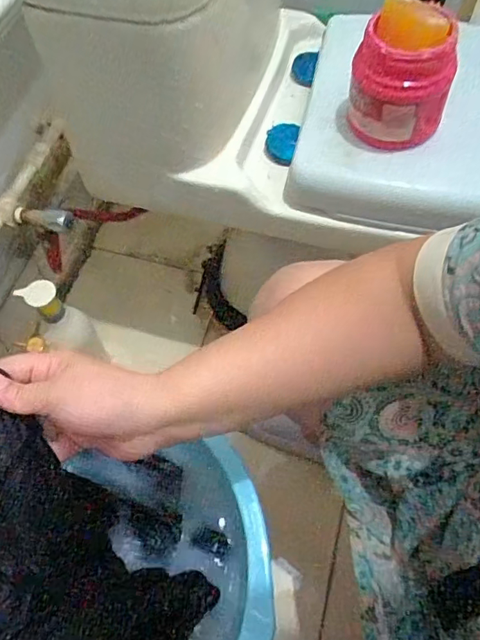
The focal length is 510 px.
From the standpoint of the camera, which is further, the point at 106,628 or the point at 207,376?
the point at 106,628

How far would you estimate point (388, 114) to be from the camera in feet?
1.720

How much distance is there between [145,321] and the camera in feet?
3.385

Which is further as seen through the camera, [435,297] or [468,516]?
[468,516]

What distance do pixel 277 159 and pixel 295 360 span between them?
36.1 cm

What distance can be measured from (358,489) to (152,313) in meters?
0.625

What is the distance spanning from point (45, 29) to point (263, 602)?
0.570 m

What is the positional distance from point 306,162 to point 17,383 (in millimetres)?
387

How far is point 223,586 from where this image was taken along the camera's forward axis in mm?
491

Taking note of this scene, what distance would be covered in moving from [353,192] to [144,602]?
464mm

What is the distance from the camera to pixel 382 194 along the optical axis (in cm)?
56.8

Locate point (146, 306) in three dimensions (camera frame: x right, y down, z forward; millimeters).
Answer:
(-190, -27, 1033)

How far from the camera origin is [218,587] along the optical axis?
0.490m

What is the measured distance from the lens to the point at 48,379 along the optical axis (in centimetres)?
33.5

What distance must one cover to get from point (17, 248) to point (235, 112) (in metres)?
0.400

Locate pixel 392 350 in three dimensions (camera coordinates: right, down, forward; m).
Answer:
(0.107, 0.021, 0.363)

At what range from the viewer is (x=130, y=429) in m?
0.323

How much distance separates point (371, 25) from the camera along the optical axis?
0.499m

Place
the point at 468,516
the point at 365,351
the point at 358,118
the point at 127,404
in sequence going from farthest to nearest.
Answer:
the point at 358,118 → the point at 468,516 → the point at 365,351 → the point at 127,404

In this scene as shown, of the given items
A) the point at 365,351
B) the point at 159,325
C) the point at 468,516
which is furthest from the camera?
the point at 159,325

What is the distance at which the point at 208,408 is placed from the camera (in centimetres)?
33.5

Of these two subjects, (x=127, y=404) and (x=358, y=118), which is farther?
(x=358, y=118)

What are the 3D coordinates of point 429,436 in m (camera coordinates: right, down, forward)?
(0.159, 0.098, 0.435)
